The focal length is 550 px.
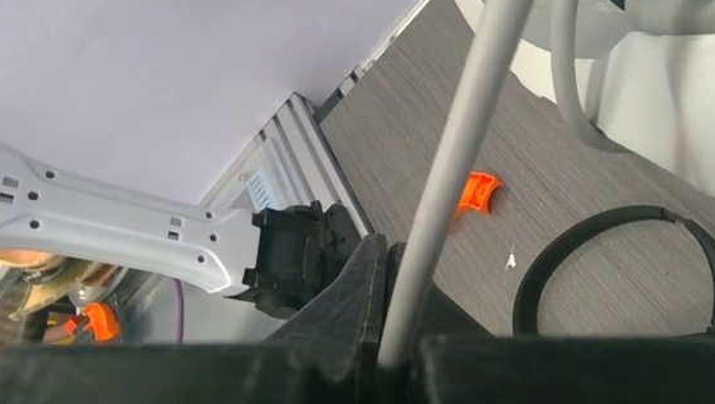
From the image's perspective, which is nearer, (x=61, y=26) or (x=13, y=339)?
(x=61, y=26)

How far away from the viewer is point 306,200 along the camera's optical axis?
664 millimetres

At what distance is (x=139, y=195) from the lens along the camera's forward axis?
0.414m

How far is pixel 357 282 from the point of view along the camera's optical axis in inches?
4.31

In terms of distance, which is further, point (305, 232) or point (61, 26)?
point (61, 26)

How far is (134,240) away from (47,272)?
0.569 meters

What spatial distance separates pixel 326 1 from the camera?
2.254 ft

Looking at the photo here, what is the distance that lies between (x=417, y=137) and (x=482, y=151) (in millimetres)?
87

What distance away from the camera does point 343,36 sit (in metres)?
0.728

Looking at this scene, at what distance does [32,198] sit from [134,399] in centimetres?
39.4

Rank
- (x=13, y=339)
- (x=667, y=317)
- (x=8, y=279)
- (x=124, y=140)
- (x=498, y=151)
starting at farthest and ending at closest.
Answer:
(x=13, y=339), (x=8, y=279), (x=124, y=140), (x=498, y=151), (x=667, y=317)

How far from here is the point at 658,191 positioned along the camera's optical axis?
0.391m

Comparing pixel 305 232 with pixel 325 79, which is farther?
pixel 325 79

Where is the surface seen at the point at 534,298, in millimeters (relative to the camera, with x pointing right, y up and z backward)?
(140, -76, -427)

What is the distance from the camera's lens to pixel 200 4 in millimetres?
634

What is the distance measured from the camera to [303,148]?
705 millimetres

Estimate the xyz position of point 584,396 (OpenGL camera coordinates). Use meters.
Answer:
(0.013, -0.011, -0.032)

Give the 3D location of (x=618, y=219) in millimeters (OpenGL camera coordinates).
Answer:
(194, -13, -395)

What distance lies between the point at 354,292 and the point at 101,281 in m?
0.884

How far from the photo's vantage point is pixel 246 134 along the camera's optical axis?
784 mm

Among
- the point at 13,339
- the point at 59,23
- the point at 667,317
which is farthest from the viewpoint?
the point at 13,339

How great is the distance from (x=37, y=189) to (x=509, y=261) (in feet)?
1.153

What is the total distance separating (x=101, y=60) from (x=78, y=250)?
332 millimetres
